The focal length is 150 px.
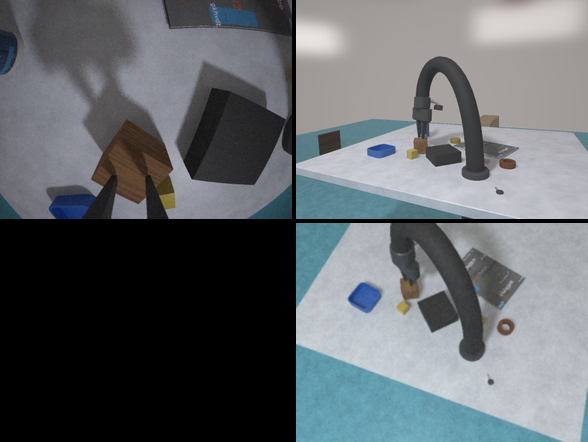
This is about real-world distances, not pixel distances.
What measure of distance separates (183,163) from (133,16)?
20.0cm

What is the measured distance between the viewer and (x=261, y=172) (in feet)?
0.541

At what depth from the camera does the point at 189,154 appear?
188mm

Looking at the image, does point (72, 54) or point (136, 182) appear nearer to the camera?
point (136, 182)

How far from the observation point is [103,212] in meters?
0.074

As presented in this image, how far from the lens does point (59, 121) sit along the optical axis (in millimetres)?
183

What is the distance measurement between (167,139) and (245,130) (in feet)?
0.320

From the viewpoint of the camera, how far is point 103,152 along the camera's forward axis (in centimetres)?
19.4

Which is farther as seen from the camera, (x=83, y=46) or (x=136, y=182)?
(x=83, y=46)

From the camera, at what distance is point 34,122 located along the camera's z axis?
0.598ft

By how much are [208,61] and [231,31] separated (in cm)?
5.8

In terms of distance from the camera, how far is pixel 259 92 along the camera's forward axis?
7.25 inches

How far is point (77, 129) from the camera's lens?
7.34 inches

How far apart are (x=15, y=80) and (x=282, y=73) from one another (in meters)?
0.426

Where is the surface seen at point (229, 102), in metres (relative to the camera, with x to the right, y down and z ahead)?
(0.086, -0.008, 0.141)

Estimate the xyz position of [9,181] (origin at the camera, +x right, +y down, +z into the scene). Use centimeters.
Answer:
(-29.1, 15.4, 20.7)

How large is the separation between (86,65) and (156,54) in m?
0.085

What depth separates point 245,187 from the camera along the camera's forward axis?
0.731ft

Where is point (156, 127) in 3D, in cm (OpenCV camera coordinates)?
(1.3, 2.3, 18.9)

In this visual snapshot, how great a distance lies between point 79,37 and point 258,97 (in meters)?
0.262
